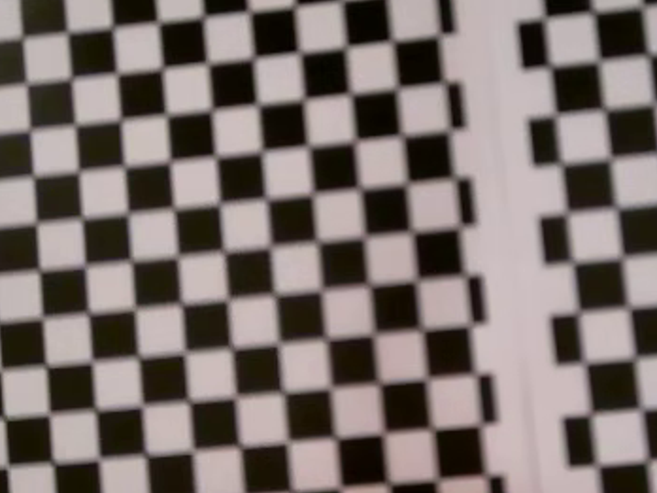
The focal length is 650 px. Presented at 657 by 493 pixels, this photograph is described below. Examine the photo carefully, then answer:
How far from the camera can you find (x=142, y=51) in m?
0.09

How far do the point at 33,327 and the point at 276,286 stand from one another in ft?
0.11

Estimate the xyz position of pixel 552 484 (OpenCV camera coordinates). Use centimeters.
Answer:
(2.9, 3.1, 8.5)

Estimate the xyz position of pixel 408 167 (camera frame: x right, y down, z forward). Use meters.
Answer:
(0.011, -0.011, 0.088)

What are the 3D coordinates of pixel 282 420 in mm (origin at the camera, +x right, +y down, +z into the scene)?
(-6, 23, 92)

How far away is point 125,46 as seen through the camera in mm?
95

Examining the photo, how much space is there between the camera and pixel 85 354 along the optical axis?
97 mm

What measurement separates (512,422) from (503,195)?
30 millimetres

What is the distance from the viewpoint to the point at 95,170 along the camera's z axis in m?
0.10

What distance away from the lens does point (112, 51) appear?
95 millimetres

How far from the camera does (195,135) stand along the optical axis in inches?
3.68

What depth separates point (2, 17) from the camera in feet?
0.32

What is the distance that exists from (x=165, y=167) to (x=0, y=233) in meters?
0.03

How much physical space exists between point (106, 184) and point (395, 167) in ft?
0.13

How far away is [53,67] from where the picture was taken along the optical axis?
97mm

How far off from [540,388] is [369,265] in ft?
0.09

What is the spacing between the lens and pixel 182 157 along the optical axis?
0.09 m

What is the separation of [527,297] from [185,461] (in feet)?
0.17
